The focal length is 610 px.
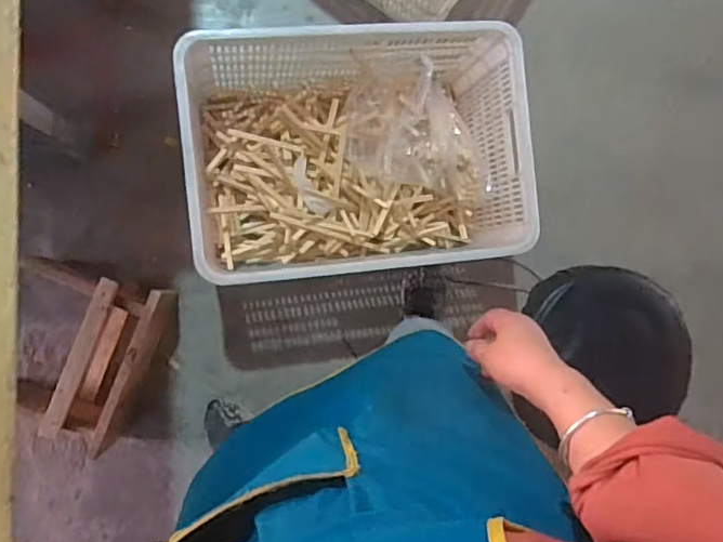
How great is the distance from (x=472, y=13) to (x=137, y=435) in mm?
1224

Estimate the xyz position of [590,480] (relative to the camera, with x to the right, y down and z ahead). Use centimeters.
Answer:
(15.6, 14.3, 42.2)

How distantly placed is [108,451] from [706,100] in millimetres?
1864

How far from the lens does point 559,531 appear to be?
1.392 ft

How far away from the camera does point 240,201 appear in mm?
1308

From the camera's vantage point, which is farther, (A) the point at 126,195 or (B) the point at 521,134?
(A) the point at 126,195

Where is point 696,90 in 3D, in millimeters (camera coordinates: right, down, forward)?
(992, -536, 1808)

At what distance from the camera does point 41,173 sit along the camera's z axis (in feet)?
4.265

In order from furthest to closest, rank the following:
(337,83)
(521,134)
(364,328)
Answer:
1. (364,328)
2. (337,83)
3. (521,134)

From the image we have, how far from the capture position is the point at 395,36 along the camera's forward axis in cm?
118.9

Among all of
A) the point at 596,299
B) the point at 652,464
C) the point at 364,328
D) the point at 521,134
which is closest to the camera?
the point at 652,464

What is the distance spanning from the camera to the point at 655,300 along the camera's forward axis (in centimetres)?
100.5

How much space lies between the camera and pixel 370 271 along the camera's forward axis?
1.381 m

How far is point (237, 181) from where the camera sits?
128.3cm

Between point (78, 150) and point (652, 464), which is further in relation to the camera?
point (78, 150)

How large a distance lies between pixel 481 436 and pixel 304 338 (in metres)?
0.910

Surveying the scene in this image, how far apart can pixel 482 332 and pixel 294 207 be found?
0.677 meters

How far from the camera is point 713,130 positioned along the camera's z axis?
182.9 cm

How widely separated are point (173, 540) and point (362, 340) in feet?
3.166

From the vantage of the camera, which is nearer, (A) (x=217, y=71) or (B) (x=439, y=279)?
(A) (x=217, y=71)

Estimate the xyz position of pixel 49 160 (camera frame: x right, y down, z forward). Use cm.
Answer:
(-66.3, -23.5, 130.0)

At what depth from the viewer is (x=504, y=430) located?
55.9cm

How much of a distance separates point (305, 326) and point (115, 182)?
52.8 cm
